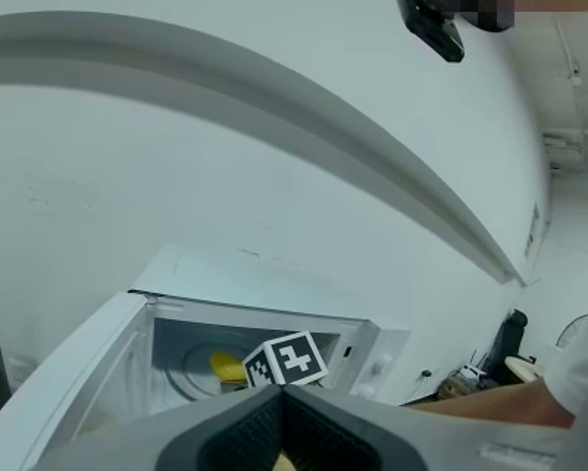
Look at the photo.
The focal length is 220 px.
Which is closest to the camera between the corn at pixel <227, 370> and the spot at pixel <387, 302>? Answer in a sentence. In this photo, of the corn at pixel <227, 370> and the spot at pixel <387, 302>, the one closer to the camera is the corn at pixel <227, 370>.
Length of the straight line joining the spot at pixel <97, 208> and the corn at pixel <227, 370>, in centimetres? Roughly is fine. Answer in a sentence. Going straight from the spot at pixel <97, 208> to the corn at pixel <227, 370> covers 56 centimetres.
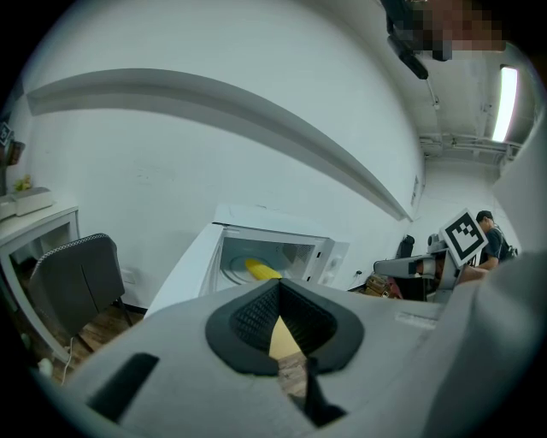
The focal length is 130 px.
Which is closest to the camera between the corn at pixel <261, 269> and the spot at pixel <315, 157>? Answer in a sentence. In this photo, of the corn at pixel <261, 269> and the spot at pixel <315, 157>, the one closer to the camera is the corn at pixel <261, 269>.
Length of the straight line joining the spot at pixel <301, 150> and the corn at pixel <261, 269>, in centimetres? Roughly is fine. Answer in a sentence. Going straight from the spot at pixel <301, 150> to the corn at pixel <261, 269> covers 73 centimetres.
